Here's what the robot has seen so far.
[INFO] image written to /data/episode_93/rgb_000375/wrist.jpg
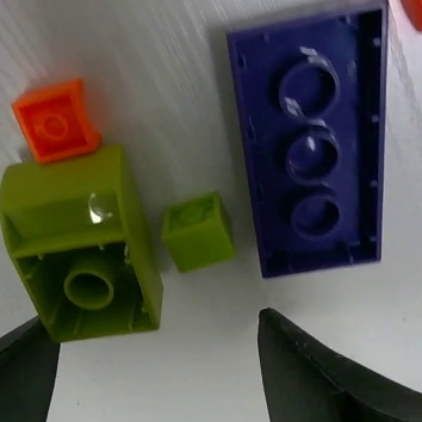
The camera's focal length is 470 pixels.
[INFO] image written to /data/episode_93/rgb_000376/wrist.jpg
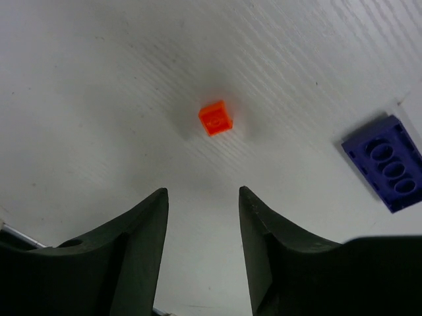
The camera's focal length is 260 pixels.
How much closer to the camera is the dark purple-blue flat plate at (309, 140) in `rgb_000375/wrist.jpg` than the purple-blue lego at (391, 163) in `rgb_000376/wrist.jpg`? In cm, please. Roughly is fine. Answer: 4
